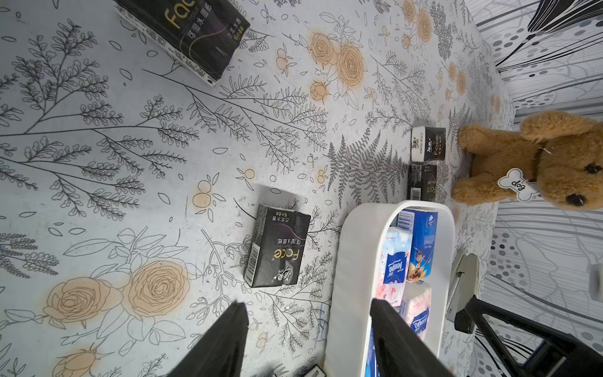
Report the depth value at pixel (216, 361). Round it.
Depth: 7 cm.
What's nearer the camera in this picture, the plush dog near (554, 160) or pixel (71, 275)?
Pixel (71, 275) is closer.
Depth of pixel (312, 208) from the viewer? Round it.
About 23 cm from the camera.
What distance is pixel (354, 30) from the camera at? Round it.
Roughly 24 cm from the viewpoint.
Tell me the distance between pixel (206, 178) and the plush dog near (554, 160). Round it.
Estimated: 47 cm.
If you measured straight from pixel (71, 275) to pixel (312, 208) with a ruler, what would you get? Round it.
Around 18 cm.
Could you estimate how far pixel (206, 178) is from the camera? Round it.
17 cm, roughly.
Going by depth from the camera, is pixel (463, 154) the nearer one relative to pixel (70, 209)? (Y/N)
N.
